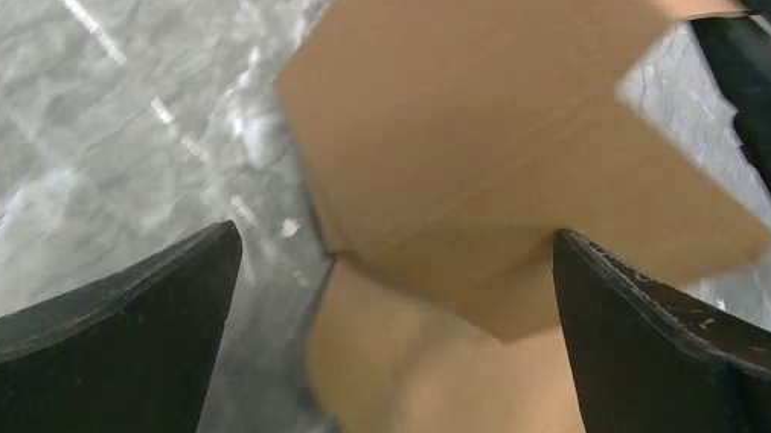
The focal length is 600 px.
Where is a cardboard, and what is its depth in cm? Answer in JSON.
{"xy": [460, 125], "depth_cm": 14.4}
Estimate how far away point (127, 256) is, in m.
0.175
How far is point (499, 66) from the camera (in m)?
0.131
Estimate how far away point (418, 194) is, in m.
0.161
